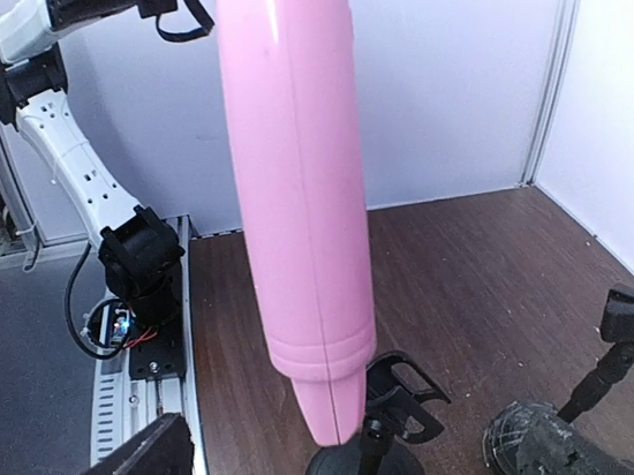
left/right distance from the fingertips to the pink microphone near (286,34)
Left: 1.5cm.
What's the camera depth reading for the pink microphone near (286,34)?
7.7cm.
